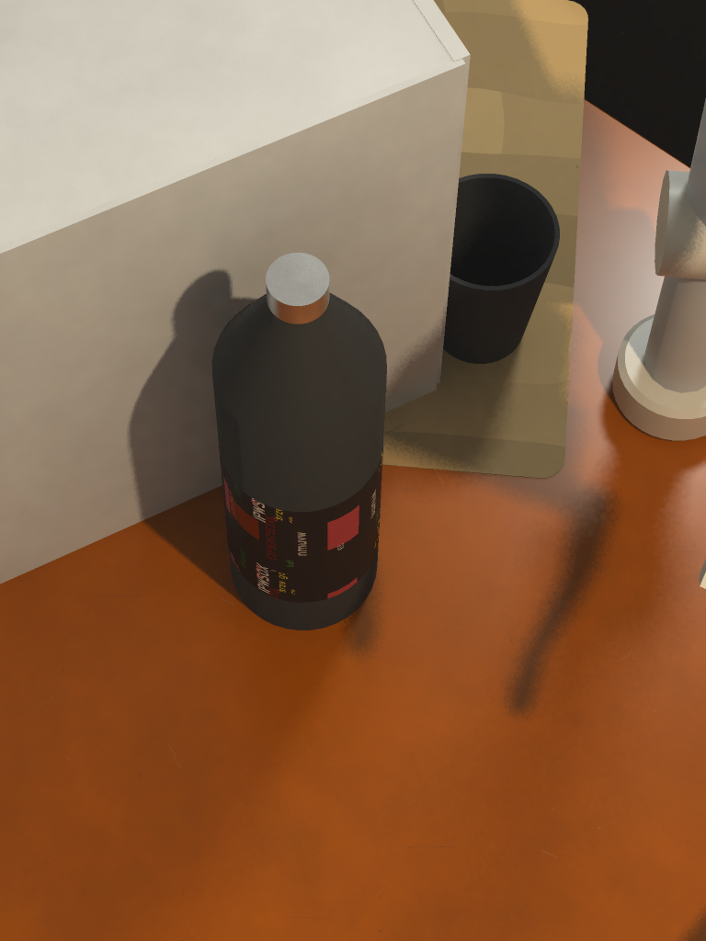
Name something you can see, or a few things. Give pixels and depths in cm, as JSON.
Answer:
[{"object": "cup", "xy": [496, 254], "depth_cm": 134.2}]

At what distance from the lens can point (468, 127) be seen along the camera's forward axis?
4.704ft

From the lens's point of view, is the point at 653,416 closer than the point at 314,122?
No

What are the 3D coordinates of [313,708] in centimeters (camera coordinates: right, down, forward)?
(-2.3, 13.7, 123.9)

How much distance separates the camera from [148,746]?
1227 mm

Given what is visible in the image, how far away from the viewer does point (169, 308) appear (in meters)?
1.110

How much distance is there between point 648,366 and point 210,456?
0.891 feet

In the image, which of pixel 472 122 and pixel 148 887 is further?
pixel 472 122

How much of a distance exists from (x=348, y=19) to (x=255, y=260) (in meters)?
0.133

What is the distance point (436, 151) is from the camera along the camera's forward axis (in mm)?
1109

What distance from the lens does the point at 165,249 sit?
41.86 inches

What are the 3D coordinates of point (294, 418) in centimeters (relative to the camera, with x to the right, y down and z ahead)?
(-2.9, -2.5, 104.9)

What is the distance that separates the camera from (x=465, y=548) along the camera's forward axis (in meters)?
1.288

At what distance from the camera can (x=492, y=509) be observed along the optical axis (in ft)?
4.267

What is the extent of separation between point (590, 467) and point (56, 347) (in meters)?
0.377

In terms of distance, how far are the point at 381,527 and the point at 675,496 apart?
0.591ft

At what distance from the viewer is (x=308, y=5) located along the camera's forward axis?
3.515 ft

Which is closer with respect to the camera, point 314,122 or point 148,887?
point 314,122
